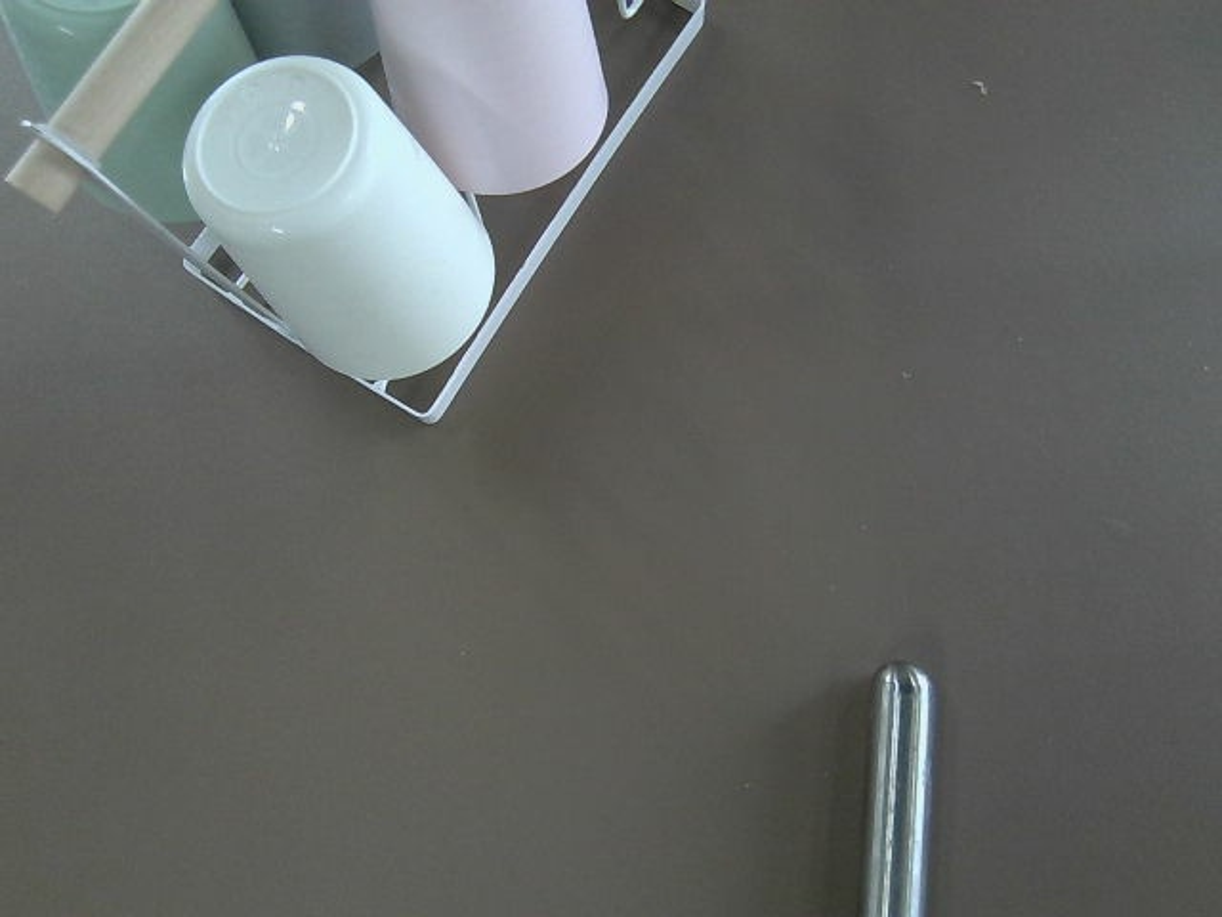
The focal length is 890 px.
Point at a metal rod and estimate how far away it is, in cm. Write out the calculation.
Location: (902, 753)
Edges: (870, 789), (931, 792)
Span in the image = √((931 - 870)² + (792 - 789)²) = 61 px
Real span ≈ 2.3 cm
Distance = focal length · real span / span in the image = 890 · 2.3 / 61 = 33.6 cm
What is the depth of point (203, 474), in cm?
38.4
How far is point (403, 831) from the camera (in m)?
0.36
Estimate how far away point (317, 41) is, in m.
0.31
